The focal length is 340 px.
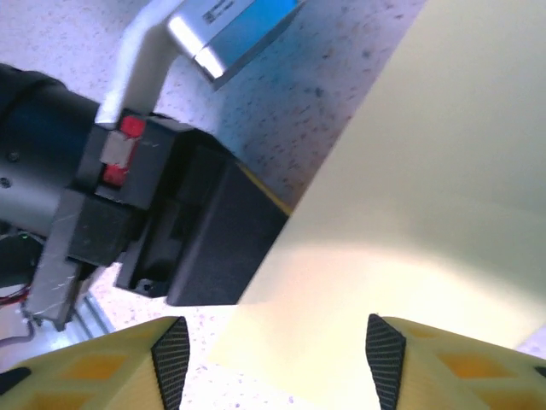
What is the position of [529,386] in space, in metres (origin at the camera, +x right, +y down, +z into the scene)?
(0.043, 0.030, 0.056)

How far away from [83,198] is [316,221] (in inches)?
3.15

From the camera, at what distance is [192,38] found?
0.104 meters

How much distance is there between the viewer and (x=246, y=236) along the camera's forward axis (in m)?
0.125

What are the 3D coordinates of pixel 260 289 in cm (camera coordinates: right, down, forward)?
(-0.5, 3.2, 13.1)

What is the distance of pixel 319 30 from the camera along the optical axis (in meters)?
0.155

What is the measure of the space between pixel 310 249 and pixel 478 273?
61mm

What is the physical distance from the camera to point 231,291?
13.0cm

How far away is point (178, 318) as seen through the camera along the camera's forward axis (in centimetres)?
8.7

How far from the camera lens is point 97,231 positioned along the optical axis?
0.302 feet

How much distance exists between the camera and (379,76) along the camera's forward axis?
0.459 ft

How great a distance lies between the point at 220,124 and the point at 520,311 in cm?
16.8

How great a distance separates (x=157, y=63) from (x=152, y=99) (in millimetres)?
18

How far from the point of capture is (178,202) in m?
0.121

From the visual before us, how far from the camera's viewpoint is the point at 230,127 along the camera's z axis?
194 millimetres

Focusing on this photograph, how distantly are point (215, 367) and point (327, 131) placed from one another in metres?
0.166

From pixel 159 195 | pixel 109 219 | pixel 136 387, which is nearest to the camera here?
pixel 136 387

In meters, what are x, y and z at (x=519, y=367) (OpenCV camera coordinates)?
(0.045, 0.029, 0.061)

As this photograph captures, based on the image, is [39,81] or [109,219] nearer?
[109,219]

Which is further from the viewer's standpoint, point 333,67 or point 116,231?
point 333,67

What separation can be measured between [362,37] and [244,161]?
0.086 meters

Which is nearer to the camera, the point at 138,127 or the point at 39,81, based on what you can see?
the point at 138,127

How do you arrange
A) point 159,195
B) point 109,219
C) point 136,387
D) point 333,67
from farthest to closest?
1. point 333,67
2. point 159,195
3. point 109,219
4. point 136,387
